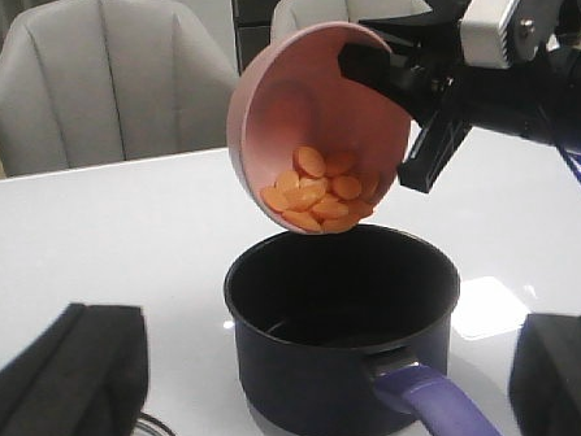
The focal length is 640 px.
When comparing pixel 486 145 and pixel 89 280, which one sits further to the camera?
pixel 486 145

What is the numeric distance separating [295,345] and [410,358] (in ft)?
0.235

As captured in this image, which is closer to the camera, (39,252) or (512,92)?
(512,92)

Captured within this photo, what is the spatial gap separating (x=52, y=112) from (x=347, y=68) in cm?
101.4

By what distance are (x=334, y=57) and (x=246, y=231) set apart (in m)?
0.348

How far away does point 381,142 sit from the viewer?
42.6 centimetres

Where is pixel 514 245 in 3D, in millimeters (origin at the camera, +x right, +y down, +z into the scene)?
(236, 30, 661)

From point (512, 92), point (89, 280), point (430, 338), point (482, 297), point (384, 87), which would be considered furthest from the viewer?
point (89, 280)

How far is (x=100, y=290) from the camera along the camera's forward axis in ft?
2.068

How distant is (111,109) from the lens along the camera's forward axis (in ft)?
4.425

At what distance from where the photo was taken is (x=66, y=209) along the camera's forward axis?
79.4 centimetres

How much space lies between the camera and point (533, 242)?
664mm

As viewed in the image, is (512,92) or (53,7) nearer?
(512,92)

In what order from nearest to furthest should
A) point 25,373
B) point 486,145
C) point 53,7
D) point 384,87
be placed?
point 25,373
point 384,87
point 486,145
point 53,7

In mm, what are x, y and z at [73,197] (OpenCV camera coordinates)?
(-272, -26, 824)

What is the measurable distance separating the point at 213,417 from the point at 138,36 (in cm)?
103.1

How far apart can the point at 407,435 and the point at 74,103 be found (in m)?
1.071

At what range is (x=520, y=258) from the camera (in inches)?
25.02

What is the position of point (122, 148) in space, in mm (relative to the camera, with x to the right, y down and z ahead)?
(-355, -148, 1378)

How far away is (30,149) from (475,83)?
1.062 m

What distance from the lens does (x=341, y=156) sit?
43.7 cm

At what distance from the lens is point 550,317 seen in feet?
0.331

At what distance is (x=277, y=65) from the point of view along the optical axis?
394mm
